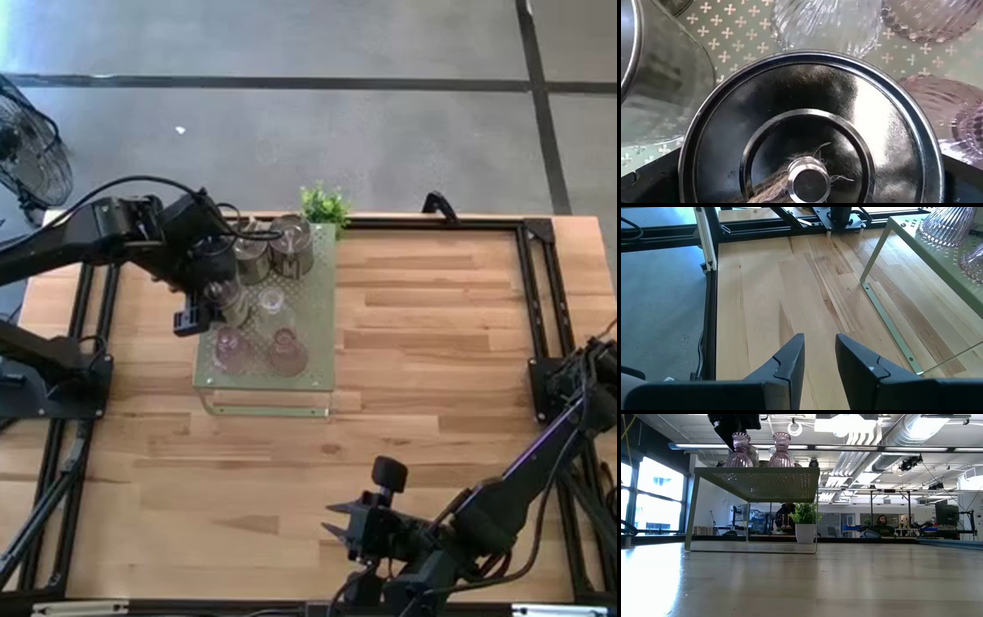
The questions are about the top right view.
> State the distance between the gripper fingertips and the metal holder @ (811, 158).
Distance is 3.1 centimetres.
